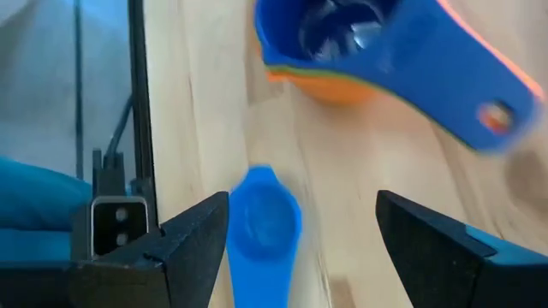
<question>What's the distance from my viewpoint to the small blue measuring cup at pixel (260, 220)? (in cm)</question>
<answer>18.3 cm, roughly.</answer>
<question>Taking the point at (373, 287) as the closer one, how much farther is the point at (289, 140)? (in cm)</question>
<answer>The point at (289, 140) is farther by 3.5 cm.</answer>
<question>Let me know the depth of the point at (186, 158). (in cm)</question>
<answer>23.2 cm from the camera.</answer>
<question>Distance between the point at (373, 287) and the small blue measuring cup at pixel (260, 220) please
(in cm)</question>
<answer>Best guess: 7.8 cm.</answer>
